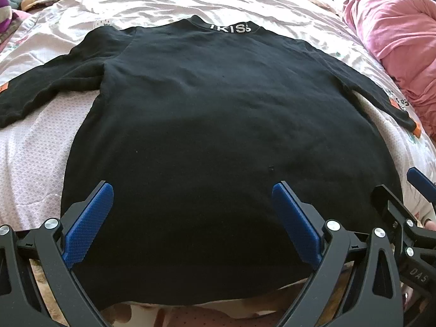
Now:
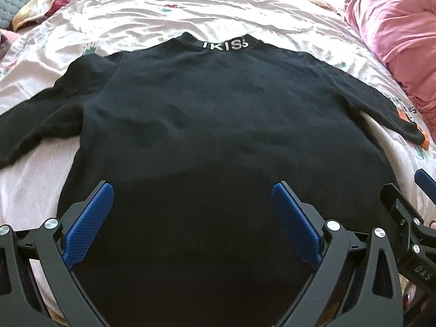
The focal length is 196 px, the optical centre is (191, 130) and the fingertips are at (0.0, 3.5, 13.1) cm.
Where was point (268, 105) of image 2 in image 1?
[270, 76]
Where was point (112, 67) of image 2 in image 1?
[128, 38]
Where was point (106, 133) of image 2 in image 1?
[125, 85]
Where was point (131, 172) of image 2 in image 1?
[148, 116]
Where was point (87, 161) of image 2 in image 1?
[105, 106]
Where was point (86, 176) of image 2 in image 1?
[103, 119]
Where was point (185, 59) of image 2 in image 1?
[195, 36]
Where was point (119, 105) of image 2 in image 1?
[136, 66]
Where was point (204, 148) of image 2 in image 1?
[214, 101]
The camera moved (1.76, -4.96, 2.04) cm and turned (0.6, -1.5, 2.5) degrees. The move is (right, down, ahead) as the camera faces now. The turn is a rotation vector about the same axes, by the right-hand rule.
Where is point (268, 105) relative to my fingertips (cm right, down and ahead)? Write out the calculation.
In image 1: (270, 76)
Lens distortion: too large to triangulate
Depth ≈ 24.4 cm
Right of the camera ≈ 10.3 cm
Down from the camera ≈ -3.4 cm
From the fingertips = (right, down, depth) − fingertips = (10.3, -3.4, 24.4) − (0.0, 3.5, 13.1) = (10.3, -6.9, 11.3) cm
If I closed now, would that point be between the fingertips? no
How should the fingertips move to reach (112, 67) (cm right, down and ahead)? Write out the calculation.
In image 1: (128, 38)
Lens distortion: too large to triangulate
Depth ≈ 27.3 cm
Right of the camera ≈ -12.2 cm
Down from the camera ≈ -9.8 cm
From the fingertips = (right, down, depth) − fingertips = (-12.2, -9.8, 27.3) − (0.0, 3.5, 13.1) = (-12.2, -13.3, 14.2) cm
If I closed now, would that point be between the fingertips? no
